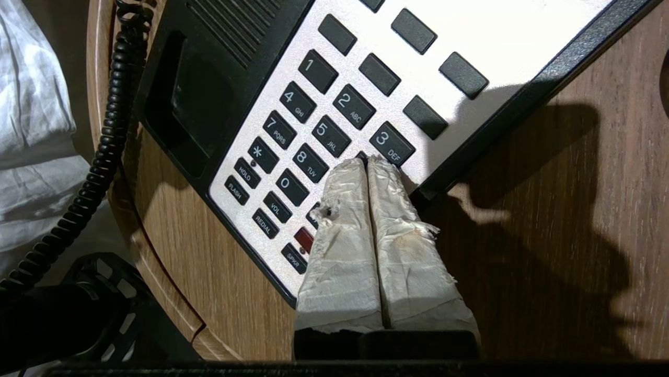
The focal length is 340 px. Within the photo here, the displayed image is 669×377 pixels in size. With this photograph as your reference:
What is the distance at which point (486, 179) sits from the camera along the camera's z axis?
0.516 feet

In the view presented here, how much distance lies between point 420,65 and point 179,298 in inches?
8.79

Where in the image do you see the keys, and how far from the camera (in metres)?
[330, 137], 0.140 metres

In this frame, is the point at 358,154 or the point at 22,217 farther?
the point at 22,217

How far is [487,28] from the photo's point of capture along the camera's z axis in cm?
10.3

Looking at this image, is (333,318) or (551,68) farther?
(551,68)

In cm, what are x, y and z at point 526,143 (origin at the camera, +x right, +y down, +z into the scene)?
(8.4, -2.0, 14.7)

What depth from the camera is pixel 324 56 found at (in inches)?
5.27

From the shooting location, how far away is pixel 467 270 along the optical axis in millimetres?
167

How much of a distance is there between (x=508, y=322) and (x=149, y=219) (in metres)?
0.25

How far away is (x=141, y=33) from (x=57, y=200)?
301mm

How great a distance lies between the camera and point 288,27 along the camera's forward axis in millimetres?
138

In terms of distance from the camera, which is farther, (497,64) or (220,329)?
(220,329)

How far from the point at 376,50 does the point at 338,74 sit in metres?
0.02

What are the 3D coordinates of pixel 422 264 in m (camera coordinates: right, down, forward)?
(0.021, 0.018, 0.080)

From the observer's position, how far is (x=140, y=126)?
0.804 feet

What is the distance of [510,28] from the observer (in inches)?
3.94

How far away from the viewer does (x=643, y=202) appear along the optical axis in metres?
0.14
